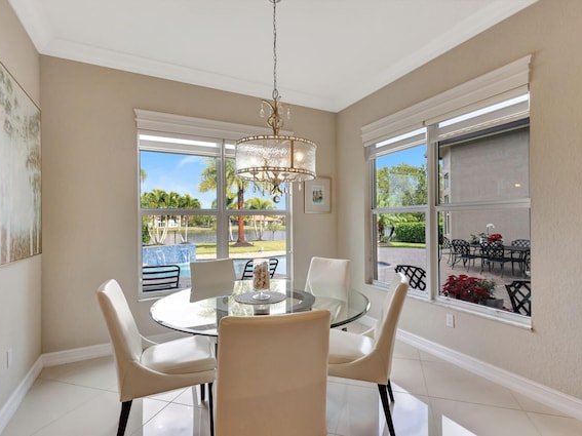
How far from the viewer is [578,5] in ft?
6.24

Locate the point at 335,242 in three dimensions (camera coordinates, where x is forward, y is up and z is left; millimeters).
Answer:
(4208, -334, -601)

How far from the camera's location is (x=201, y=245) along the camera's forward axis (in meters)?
3.46

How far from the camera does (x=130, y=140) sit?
308 cm

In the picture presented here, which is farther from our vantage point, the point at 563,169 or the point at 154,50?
the point at 154,50

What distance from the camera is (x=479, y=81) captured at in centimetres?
243

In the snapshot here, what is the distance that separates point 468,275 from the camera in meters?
2.73

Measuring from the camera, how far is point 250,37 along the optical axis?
2670 mm

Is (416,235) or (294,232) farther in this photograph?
(294,232)

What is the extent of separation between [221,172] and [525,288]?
3019 millimetres

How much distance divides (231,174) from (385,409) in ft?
8.93

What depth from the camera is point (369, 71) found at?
3.30m

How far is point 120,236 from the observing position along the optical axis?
3043 mm

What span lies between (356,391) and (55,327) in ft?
8.64

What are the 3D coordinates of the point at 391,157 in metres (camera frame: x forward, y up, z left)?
(3.50, 0.69, -1.14)

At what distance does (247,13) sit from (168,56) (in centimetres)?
106

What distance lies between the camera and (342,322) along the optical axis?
178 cm

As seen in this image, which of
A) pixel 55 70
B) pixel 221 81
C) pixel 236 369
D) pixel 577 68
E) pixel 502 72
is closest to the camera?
pixel 236 369

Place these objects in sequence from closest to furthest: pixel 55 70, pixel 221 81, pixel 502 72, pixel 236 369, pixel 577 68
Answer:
pixel 236 369, pixel 577 68, pixel 502 72, pixel 55 70, pixel 221 81

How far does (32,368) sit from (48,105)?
219cm

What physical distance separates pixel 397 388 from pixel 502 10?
2.89 metres

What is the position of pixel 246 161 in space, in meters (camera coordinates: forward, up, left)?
(2.12, 0.39, 0.30)
